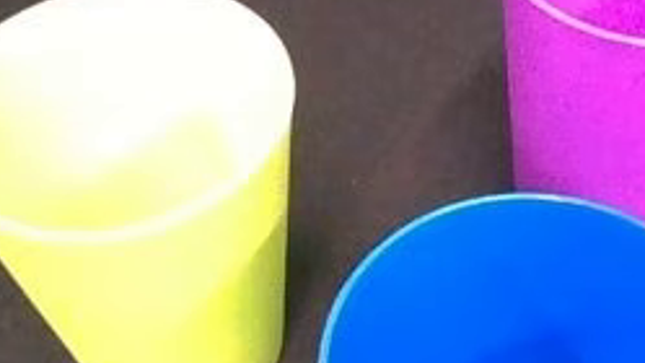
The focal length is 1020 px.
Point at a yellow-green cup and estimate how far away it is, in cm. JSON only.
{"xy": [107, 133], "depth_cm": 21.3}
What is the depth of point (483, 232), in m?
0.17
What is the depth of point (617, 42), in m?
0.19
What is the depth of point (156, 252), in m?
0.17
